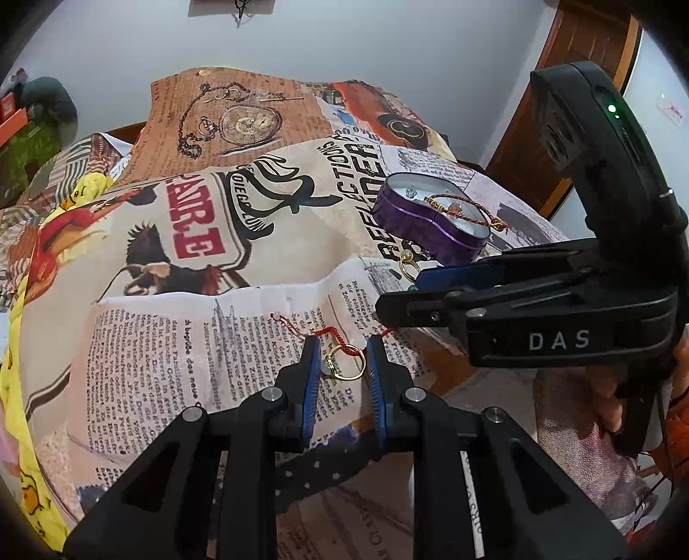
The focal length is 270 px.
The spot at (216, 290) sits 14.6 centimetres from the camera.
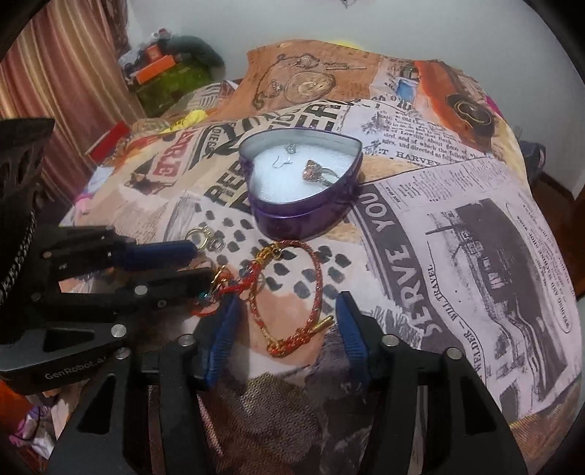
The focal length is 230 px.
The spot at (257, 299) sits 12.4 centimetres from the camera.
